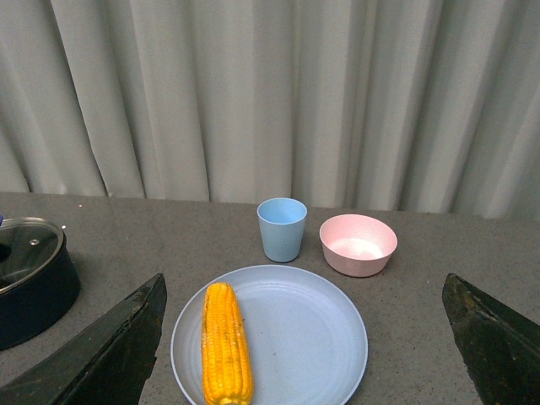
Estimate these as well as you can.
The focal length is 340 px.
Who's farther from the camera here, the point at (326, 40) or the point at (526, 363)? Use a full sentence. Between the point at (526, 363) and the point at (326, 40), the one that lies farther from the camera is the point at (326, 40).
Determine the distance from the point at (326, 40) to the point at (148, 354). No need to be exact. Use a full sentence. As the crow flies, the point at (326, 40) to the point at (148, 354) is 565 millimetres.
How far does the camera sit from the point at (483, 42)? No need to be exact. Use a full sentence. The point at (483, 42) lies at roughly 521 millimetres from the camera.
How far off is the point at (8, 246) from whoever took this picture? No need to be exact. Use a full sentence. In camera coordinates, the point at (8, 246) has a depth of 500 millimetres.
